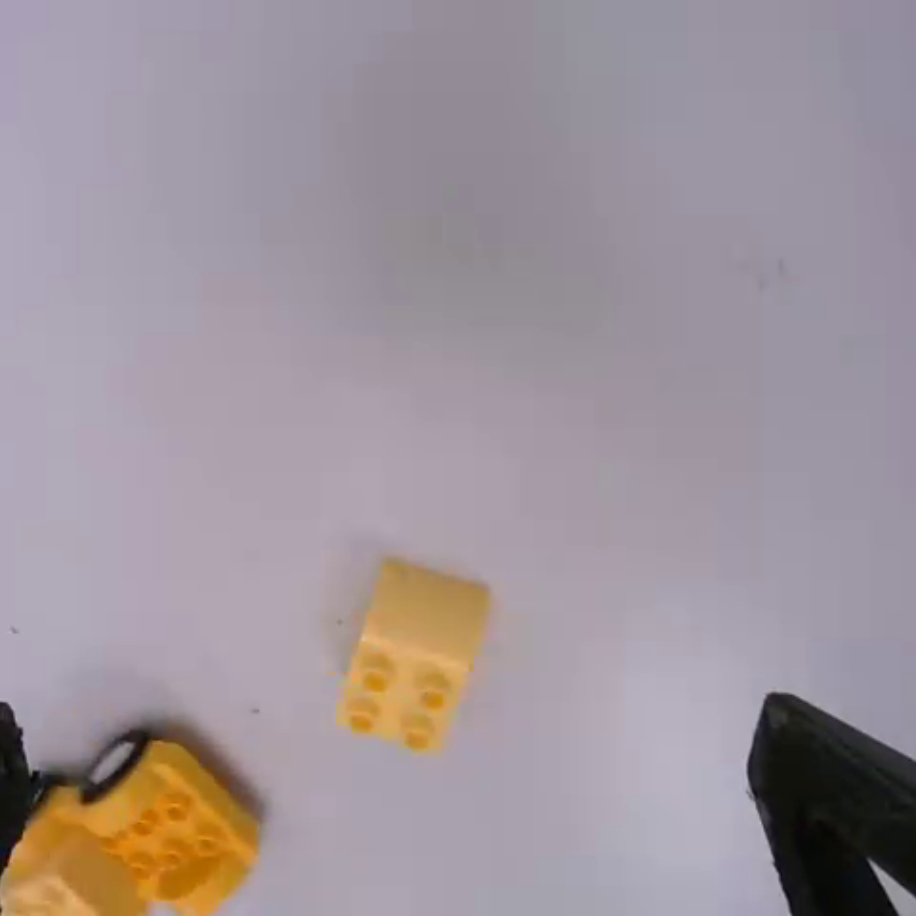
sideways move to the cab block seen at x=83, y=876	left: 9.9 cm
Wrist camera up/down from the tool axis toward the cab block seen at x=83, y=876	down
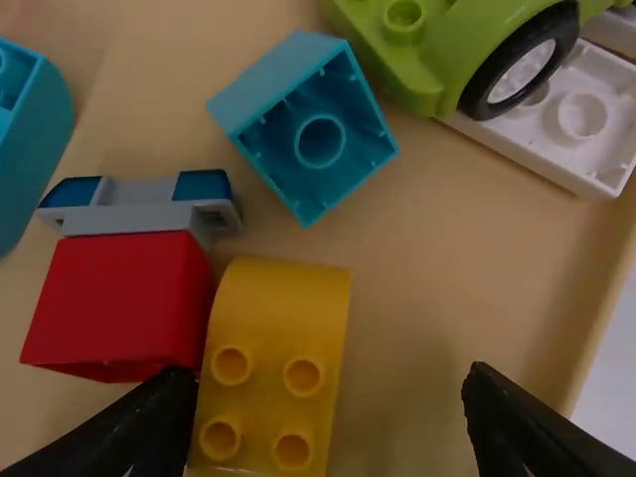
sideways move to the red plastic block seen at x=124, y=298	left: 4.5 cm
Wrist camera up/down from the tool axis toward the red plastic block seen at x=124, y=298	up
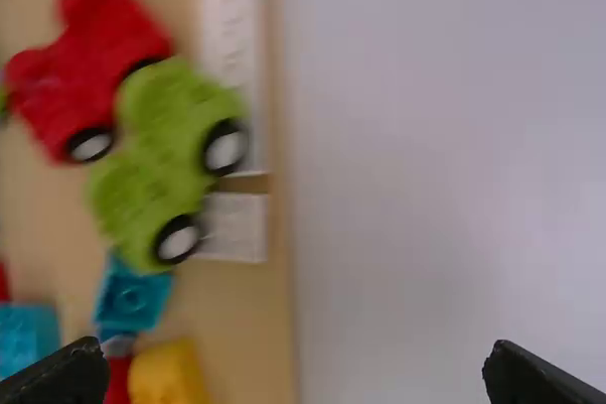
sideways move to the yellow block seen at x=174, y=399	left: 6.0 cm
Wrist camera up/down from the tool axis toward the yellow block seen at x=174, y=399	down
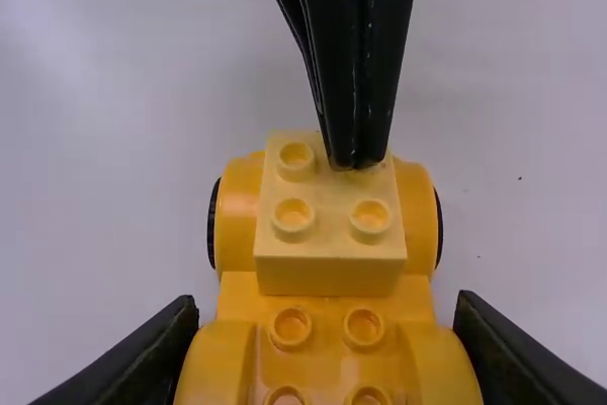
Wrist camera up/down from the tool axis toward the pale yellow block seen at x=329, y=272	up
